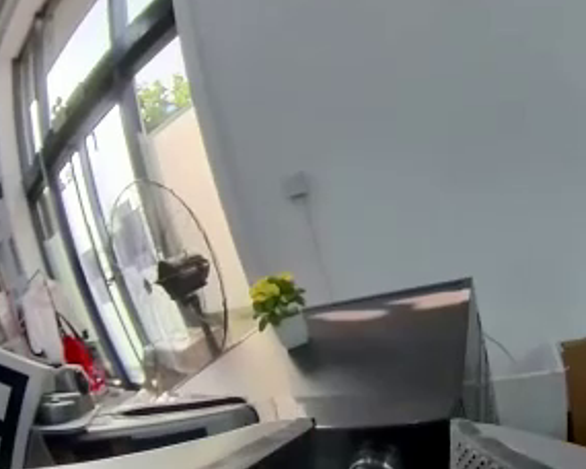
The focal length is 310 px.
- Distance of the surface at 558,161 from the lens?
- 0.697 metres
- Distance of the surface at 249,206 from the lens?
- 1.318 metres
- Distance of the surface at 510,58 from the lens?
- 0.729 metres
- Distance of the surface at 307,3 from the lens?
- 1.049 metres
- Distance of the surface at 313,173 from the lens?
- 1.142 metres
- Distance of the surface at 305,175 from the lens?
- 1.159 metres
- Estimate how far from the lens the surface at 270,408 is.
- 0.417 metres
